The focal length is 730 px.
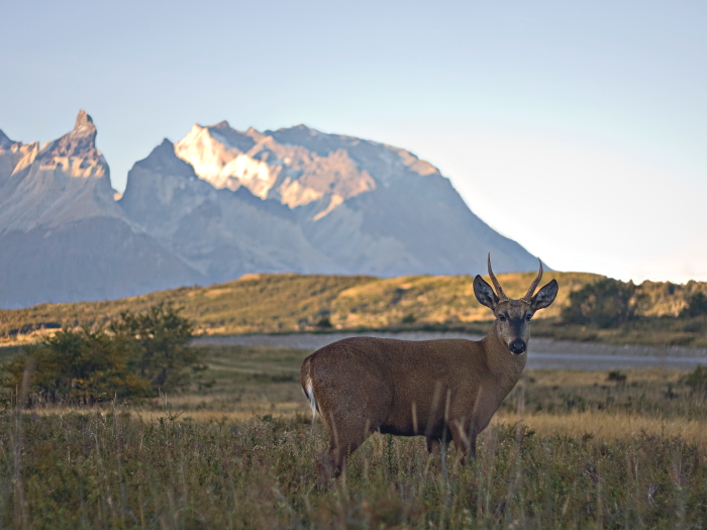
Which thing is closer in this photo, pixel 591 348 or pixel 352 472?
pixel 352 472

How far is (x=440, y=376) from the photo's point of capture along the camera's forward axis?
318 inches

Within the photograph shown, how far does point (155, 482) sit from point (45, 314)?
31.3 meters

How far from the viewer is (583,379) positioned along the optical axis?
29.6m

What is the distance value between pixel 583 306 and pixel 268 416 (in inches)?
2093

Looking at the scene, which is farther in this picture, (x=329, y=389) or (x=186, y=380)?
(x=186, y=380)

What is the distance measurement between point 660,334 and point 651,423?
3546cm

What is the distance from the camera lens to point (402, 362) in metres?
7.96

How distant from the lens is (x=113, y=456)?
7.72 meters

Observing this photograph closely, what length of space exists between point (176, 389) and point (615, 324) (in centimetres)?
4017

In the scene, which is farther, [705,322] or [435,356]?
[705,322]

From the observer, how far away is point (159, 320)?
26718 millimetres

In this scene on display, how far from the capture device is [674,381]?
81.3 feet

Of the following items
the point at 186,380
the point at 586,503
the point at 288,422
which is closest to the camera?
the point at 586,503

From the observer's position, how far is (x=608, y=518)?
6183 millimetres

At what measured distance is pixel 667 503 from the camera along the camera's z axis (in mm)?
6506

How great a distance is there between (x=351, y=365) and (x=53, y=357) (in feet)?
43.4

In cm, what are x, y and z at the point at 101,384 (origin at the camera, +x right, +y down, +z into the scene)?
(-636, 301, 1847)

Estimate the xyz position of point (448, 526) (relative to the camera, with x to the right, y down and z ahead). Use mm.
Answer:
(725, 1988, 5557)

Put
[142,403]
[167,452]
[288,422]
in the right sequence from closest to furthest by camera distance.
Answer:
[167,452] < [288,422] < [142,403]

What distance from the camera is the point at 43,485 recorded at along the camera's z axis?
6232mm

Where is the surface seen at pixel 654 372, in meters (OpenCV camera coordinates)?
(12.22, 4.34, 29.63)

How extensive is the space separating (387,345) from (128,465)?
2.91 m
